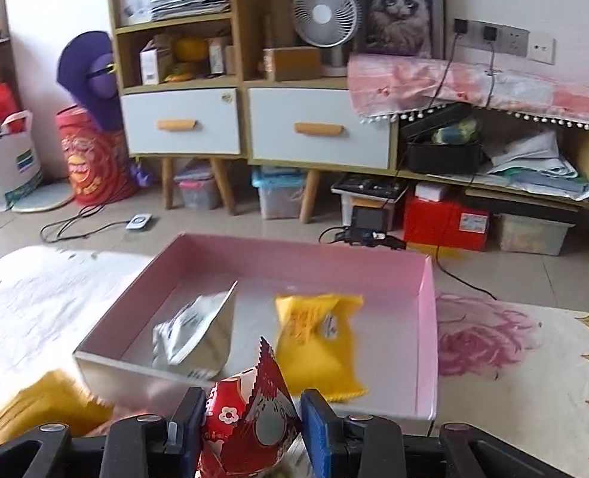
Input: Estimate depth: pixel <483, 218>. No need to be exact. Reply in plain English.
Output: Its depth is about 111 cm.
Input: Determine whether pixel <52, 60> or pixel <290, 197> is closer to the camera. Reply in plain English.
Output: Looks like pixel <290, 197>.
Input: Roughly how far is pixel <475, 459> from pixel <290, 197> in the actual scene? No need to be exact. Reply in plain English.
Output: About 122 cm, straight-line.
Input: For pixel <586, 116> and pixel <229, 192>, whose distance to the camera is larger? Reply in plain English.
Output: It's pixel <229, 192>.
